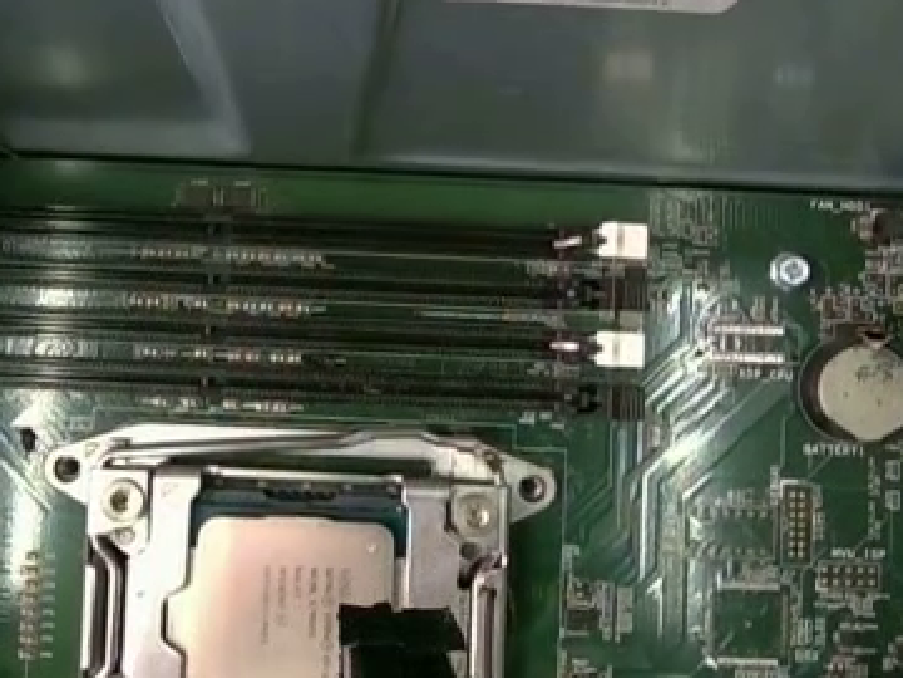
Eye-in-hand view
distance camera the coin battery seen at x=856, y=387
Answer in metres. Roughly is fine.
0.20
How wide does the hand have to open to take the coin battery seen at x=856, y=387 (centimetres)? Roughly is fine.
2
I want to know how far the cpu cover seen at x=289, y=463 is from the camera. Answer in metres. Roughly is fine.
0.20
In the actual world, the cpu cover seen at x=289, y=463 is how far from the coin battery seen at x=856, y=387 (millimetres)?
115
